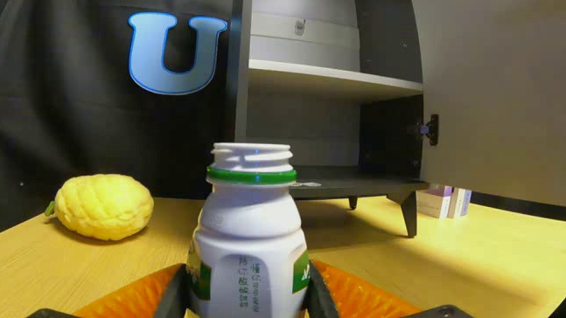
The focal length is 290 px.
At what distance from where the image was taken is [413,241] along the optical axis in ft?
1.746

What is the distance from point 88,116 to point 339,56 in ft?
2.533

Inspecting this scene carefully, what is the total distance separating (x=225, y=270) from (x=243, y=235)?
1.8 centimetres

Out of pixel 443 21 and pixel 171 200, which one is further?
pixel 171 200

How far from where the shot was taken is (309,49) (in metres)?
0.701

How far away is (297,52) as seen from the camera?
2.282 feet

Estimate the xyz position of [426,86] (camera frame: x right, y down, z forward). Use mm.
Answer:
(286, -152, 480)

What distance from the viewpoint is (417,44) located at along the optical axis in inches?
19.40

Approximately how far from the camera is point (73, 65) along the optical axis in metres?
0.639

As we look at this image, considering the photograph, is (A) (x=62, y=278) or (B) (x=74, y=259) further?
(B) (x=74, y=259)

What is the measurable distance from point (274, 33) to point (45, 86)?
0.732 m

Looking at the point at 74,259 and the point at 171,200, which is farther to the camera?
the point at 171,200

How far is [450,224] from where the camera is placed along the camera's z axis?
0.627 m

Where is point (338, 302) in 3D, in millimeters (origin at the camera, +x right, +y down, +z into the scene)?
(24, 66, 98)

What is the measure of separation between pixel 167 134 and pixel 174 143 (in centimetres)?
4.0

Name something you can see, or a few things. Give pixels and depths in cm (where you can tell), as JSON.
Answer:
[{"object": "shelf", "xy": [329, 79], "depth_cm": 45.1}, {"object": "yellow fruit", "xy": [104, 206], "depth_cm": 39.6}, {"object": "cabinet", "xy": [298, 24], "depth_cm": 68.5}, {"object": "table", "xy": [18, 268]}, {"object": "bottle", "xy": [248, 286], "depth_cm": 9.9}]

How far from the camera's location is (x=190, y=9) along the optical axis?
0.759 meters

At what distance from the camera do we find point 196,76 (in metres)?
0.794
